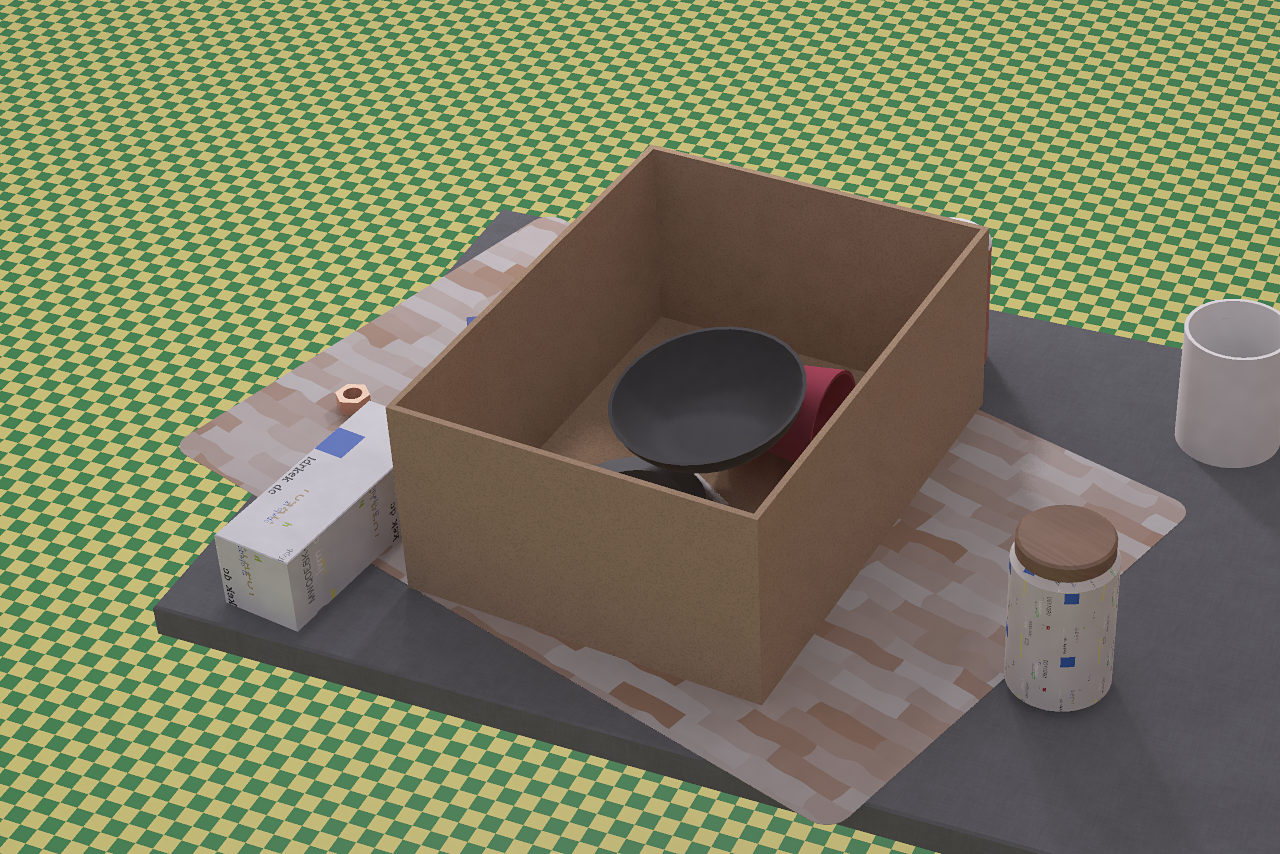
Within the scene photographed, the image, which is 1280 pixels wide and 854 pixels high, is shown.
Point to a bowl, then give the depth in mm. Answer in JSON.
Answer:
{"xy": [708, 399], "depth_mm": 2122}

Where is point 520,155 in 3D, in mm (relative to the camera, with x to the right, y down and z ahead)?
(-169, -384, 3837)

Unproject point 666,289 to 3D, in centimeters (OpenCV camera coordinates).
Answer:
(2.3, -11.7, 230.4)

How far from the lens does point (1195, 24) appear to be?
4.049 m

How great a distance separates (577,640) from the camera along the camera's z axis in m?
1.994

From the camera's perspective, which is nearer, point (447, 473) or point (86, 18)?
point (447, 473)

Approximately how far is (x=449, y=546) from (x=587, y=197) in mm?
1782

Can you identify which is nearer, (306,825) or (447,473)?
(447,473)

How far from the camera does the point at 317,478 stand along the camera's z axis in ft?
6.759

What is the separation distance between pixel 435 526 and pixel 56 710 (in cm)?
109.3

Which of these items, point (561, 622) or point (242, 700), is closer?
point (561, 622)

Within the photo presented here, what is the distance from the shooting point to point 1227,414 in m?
2.097

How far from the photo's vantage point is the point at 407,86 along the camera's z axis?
4009 millimetres

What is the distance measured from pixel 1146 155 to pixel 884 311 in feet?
5.463

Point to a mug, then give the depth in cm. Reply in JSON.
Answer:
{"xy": [1230, 384], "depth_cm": 208.0}

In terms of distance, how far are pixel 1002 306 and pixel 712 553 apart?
168.3 centimetres

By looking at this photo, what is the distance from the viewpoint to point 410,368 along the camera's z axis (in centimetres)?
228.5

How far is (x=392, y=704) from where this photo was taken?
115.56 inches

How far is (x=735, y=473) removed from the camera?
2.145m
